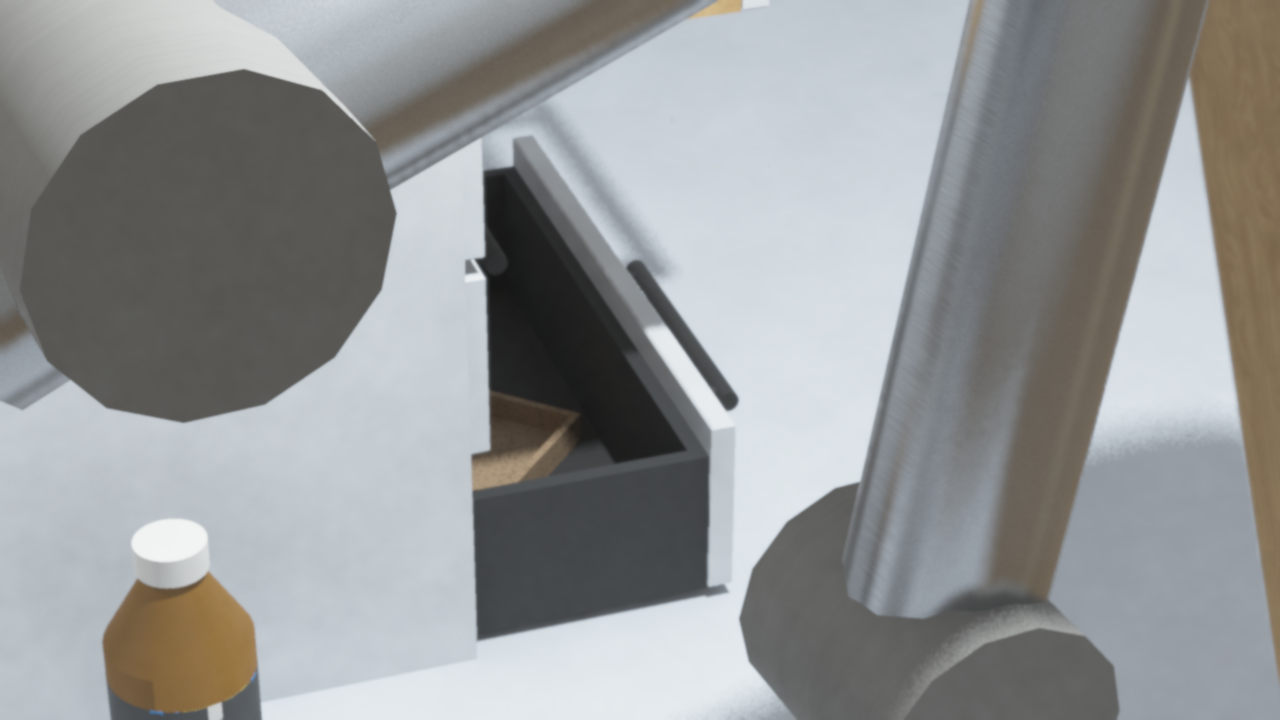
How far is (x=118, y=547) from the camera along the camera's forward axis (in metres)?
1.272

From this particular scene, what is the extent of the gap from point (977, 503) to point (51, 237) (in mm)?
431

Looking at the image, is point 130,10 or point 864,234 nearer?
point 130,10

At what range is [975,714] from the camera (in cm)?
111.5

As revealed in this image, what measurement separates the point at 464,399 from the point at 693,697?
0.585 feet

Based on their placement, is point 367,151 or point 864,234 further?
point 864,234

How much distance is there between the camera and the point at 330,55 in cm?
83.1

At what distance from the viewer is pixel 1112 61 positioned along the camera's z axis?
3.334 ft

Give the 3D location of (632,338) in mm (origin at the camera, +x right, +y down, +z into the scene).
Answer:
(-4, -11, 1458)

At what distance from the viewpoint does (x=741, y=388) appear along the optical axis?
157.6 centimetres

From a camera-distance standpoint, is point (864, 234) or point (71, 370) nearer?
point (71, 370)

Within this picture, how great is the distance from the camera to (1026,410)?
1.077m

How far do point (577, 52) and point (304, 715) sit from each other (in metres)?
0.540

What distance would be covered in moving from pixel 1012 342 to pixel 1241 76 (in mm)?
2824

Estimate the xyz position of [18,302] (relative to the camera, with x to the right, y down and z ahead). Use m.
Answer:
(-0.172, -0.016, 0.809)

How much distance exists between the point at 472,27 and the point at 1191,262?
92.8cm

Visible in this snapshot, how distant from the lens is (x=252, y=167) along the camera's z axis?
2.625ft

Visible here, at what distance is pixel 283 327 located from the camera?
0.829 meters

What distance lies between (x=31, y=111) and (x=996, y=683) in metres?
0.475

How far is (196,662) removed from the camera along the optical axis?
1.177 meters

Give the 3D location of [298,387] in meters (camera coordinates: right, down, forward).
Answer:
(-0.147, 0.012, 1.262)
